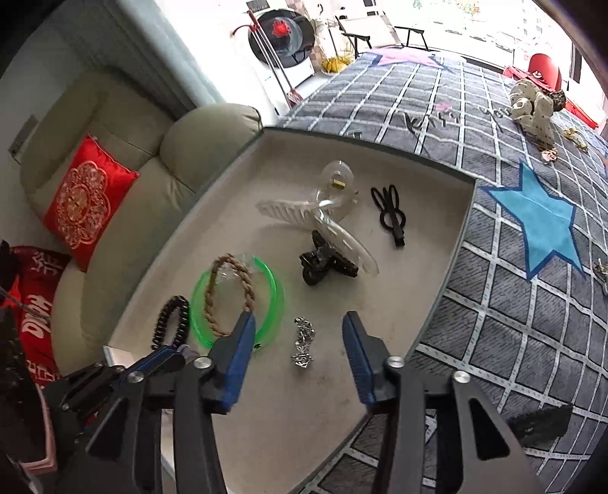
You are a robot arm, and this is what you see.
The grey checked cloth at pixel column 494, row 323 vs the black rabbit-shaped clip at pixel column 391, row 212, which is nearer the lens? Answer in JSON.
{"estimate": "grey checked cloth"}

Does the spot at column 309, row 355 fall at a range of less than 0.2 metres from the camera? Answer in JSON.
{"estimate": true}

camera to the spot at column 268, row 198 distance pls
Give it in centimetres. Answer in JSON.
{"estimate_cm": 21}

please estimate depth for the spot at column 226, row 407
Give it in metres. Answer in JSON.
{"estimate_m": 0.07}

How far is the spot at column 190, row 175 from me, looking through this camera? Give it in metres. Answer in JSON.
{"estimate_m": 0.45}

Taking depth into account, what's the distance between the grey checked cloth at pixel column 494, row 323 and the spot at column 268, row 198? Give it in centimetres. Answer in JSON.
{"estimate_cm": 21}

